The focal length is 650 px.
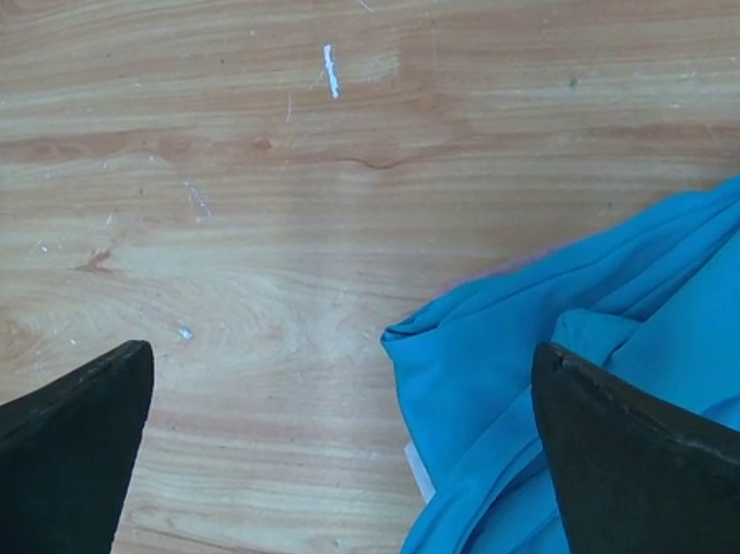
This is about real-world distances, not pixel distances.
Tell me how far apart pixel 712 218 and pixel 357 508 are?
0.185m

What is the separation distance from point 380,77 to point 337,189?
54mm

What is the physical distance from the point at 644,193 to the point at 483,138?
0.068m

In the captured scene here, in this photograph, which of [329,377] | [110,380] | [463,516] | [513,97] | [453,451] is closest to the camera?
[110,380]

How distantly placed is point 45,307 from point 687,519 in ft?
1.116

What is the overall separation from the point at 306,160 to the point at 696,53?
167 mm

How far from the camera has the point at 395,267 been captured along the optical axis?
28.6 cm

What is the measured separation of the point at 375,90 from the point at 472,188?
2.51 inches

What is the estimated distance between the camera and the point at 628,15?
0.261m

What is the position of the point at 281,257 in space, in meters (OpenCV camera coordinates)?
(-0.042, -0.009, 0.303)

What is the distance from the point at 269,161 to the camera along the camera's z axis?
30.7cm

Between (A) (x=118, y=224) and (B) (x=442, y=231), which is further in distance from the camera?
(A) (x=118, y=224)

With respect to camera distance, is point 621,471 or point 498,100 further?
point 498,100

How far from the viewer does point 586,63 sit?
26.5 cm

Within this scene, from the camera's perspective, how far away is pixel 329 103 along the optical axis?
0.299 metres

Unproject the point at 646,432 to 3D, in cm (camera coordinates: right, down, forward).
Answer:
(4.0, 2.2, 9.5)

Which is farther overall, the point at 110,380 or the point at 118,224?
the point at 118,224

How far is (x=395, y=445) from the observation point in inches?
11.17

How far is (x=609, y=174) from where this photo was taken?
0.857ft

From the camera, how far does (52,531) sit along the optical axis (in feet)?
0.326

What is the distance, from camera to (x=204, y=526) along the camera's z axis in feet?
1.019

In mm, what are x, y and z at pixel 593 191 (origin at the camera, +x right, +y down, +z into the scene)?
(90, -35, 263)

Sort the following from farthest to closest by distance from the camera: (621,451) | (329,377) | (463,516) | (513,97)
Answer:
(329,377) > (513,97) > (463,516) > (621,451)
